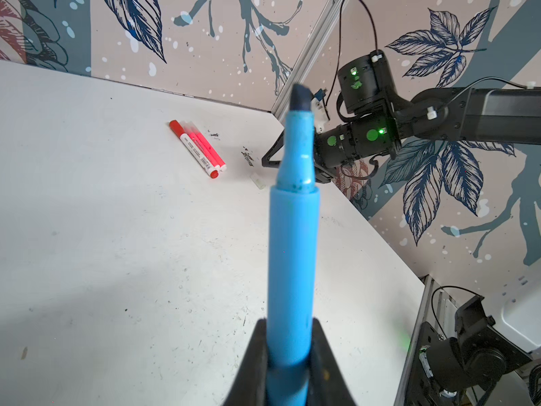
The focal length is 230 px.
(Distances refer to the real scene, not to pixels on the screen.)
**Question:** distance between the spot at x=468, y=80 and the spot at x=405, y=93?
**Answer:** 13.7 cm.

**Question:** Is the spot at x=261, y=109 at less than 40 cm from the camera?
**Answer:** No.

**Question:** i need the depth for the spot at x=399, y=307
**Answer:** 47.0 cm.

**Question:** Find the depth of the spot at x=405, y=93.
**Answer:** 59.4 cm.

